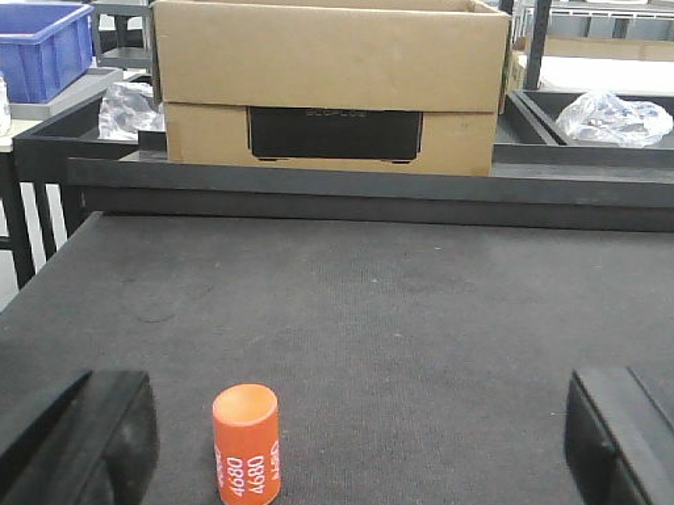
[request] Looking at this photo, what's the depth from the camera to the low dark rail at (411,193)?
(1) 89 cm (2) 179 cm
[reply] (1)
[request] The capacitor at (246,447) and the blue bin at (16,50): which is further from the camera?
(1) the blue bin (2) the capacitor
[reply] (1)
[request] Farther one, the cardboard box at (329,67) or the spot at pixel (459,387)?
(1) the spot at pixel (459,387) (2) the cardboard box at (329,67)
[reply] (2)
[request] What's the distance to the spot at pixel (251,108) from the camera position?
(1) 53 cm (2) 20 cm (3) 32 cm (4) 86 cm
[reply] (4)
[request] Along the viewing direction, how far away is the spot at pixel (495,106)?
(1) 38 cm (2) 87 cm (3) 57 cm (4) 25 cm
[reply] (2)
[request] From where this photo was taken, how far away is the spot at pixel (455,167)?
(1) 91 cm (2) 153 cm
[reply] (1)
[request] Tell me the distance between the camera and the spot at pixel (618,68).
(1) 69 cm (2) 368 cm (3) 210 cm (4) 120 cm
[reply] (3)
